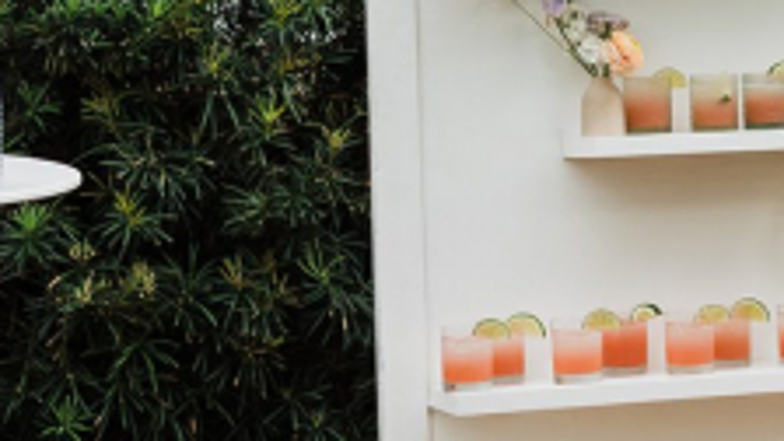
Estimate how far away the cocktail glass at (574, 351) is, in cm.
424.6
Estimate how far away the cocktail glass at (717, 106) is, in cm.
430.5
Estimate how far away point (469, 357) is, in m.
4.19
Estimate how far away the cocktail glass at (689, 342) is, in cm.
431.2
